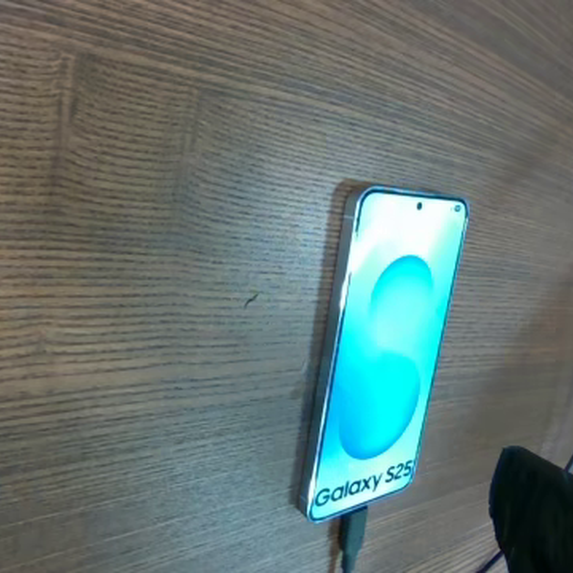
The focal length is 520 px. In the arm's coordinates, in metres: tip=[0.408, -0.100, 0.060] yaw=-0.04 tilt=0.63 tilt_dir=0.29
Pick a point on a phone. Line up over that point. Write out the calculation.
Phone: at (403, 225)
Spot straight below the gripper: (105, 345)
Error right in the picture ~ 0.121 m
Error up in the picture ~ 0.029 m
Picture right, in the arm's axes = (cos(yaw), sin(yaw)) = (cos(-0.04), sin(-0.04)) = (0.999, -0.040)
Picture up, in the arm's axes = (-sin(yaw), cos(yaw)) = (0.040, 0.999)
Move = error right * picture right + error up * picture up = 0.121 * (0.999, -0.040) + 0.029 * (0.040, 0.999) = (0.122, 0.024) m
Goal = tip + move = (0.408, -0.100) + (0.122, 0.024) = (0.530, -0.076) m
Distance to move = sqrt(0.122**2 + 0.024**2) = 0.124 m
Lined up before moving (within 0.02 m)? 0.124 >= 0.02, so no
